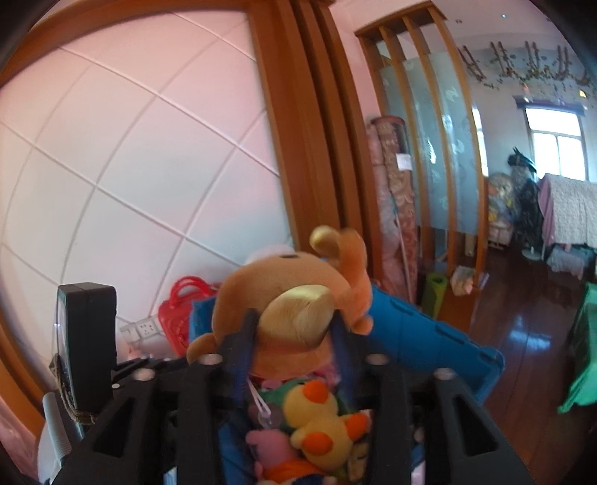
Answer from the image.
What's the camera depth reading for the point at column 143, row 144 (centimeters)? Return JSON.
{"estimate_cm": 66.2}
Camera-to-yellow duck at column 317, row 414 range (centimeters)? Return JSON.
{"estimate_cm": 29.3}
